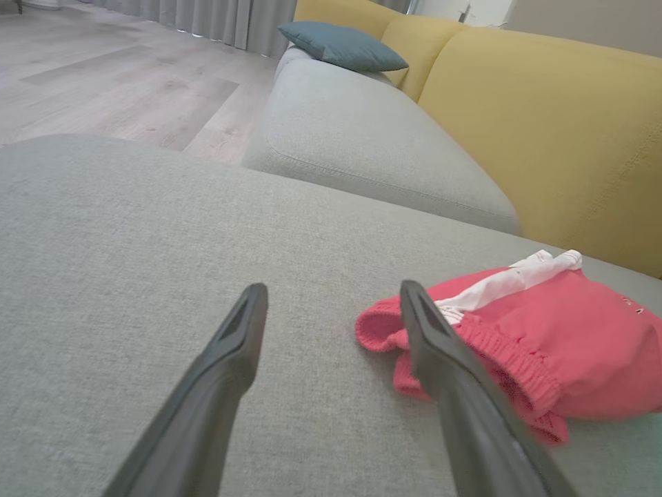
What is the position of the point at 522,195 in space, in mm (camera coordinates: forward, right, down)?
(754, 429, -118)

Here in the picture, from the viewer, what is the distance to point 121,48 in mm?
2069

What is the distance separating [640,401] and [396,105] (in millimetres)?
1030

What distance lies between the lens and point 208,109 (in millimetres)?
1627

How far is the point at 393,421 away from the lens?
18.3 centimetres

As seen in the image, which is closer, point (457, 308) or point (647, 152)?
point (457, 308)

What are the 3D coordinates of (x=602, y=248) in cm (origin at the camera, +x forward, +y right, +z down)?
(63.8, 52.6, -0.1)

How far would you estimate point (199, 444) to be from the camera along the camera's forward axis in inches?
2.32

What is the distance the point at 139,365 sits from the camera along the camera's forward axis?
16.9cm

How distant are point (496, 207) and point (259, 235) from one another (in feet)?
1.825

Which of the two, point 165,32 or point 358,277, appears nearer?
point 358,277

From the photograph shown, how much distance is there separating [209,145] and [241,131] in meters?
0.258

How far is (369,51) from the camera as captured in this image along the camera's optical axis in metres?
1.564

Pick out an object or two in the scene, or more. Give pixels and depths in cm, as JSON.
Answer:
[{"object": "yellow backrest", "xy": [580, 138], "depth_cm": 64.5}, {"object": "blue pillow", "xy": [342, 47], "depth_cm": 149.0}, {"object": "wooden floor", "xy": [28, 83], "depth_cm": 129.6}]

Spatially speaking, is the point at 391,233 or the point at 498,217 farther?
the point at 498,217

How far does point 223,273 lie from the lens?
237mm

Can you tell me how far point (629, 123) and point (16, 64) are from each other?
6.950 ft

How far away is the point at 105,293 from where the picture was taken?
0.199 meters
